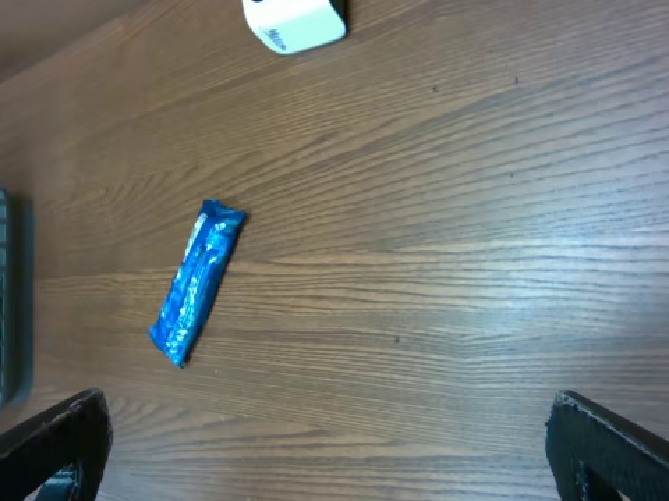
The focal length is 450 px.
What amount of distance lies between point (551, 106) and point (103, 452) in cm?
36.4

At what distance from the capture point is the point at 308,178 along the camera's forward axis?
453 millimetres

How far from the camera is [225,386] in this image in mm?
487

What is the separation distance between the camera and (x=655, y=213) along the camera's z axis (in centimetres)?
30.7

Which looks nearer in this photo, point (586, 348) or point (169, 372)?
point (586, 348)

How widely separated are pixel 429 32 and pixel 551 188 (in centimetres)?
17.7

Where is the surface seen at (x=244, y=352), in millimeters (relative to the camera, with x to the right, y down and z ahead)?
(-95, 109, 478)

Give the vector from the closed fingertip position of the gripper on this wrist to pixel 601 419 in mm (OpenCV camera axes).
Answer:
(48, -5, -17)

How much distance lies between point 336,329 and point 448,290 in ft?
0.367

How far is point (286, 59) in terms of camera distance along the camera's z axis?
48.1 centimetres

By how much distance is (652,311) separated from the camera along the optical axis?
30.4cm

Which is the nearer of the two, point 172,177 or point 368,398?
point 368,398

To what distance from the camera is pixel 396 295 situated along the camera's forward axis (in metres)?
0.397

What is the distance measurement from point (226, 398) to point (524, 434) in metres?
0.298

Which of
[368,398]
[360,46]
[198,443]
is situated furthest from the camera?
[198,443]

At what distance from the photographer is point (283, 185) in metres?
0.469

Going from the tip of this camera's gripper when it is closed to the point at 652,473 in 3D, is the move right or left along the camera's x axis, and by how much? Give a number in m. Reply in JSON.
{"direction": "right", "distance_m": 0.048}

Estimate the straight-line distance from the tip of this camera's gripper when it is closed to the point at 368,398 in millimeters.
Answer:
324

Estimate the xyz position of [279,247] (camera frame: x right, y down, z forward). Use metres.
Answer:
(-0.057, -0.004, 0.465)

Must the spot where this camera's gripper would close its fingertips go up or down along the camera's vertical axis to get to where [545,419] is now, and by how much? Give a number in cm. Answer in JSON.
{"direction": "down", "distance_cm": 8.9}

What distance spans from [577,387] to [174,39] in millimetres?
590

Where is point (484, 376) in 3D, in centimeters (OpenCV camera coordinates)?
(11.7, 9.8, 35.4)

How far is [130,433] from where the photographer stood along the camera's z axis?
560mm

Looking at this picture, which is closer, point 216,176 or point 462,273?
point 462,273

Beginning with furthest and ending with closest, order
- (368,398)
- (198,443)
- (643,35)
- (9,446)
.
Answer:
(198,443) → (368,398) → (643,35) → (9,446)

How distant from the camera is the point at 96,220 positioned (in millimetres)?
633

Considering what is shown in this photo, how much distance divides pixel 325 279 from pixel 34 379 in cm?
54.8
